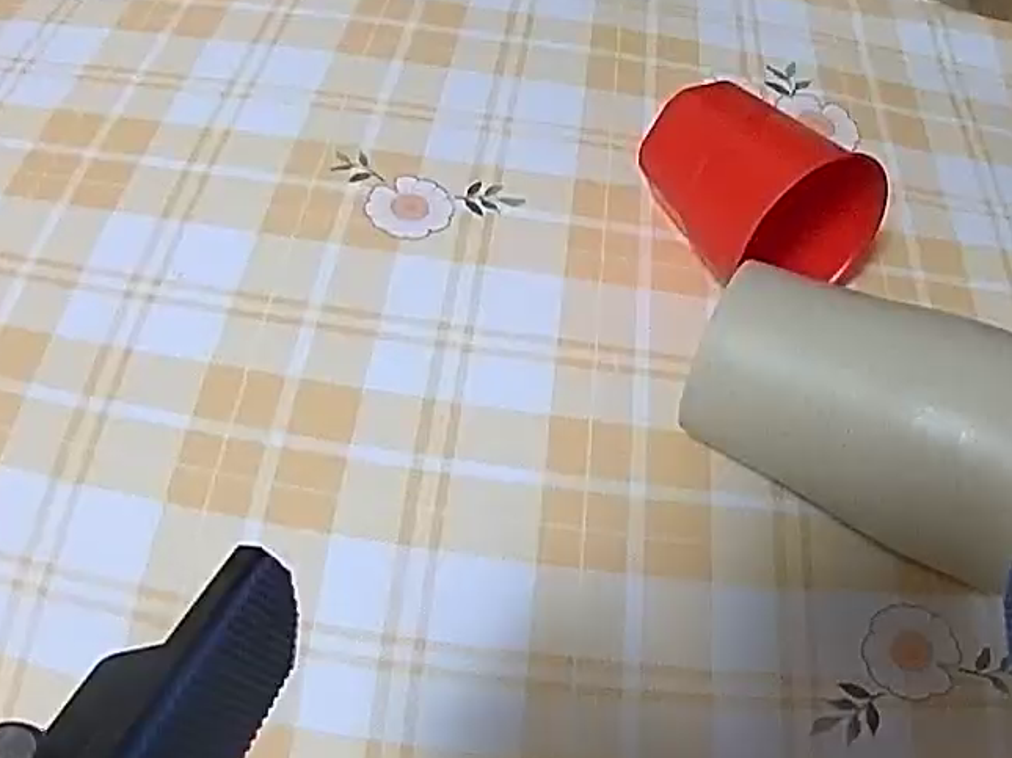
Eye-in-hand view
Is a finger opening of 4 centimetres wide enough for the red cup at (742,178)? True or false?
False.
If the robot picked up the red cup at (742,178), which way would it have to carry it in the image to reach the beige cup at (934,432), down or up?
Down.
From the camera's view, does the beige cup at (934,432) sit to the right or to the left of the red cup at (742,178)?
Right.
